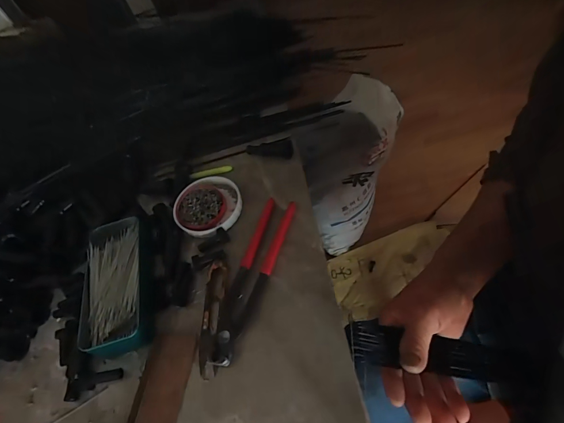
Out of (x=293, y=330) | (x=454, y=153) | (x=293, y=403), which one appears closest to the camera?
(x=293, y=403)

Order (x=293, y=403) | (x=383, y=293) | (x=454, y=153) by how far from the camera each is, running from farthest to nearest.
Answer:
(x=454, y=153)
(x=383, y=293)
(x=293, y=403)

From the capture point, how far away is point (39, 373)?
351 millimetres

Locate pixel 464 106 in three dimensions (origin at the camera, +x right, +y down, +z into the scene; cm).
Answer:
(91.8, -52.9, 163.3)

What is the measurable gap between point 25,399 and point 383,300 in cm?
98.4

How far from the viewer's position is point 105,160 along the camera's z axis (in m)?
0.495

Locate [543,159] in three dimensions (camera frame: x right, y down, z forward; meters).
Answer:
(0.288, -0.057, 0.357)

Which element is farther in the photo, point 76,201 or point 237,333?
point 76,201

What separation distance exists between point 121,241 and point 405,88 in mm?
1499

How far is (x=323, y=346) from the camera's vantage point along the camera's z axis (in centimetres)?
31.2

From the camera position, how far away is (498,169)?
39.3cm

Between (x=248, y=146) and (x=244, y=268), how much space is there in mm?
197

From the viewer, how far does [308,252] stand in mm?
374

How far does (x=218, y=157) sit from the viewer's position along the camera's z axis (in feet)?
1.614

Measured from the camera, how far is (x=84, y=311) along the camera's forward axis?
13.92 inches

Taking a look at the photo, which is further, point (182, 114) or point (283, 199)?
point (182, 114)

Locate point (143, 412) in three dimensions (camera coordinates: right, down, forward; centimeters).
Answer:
(-12.4, 18.1, 29.1)

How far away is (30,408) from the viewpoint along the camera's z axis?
1.088 ft

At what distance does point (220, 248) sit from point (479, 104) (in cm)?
173.3

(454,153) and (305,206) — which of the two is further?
(454,153)

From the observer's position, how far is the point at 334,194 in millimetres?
1009

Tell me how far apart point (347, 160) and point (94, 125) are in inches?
23.59

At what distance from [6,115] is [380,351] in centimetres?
63.5
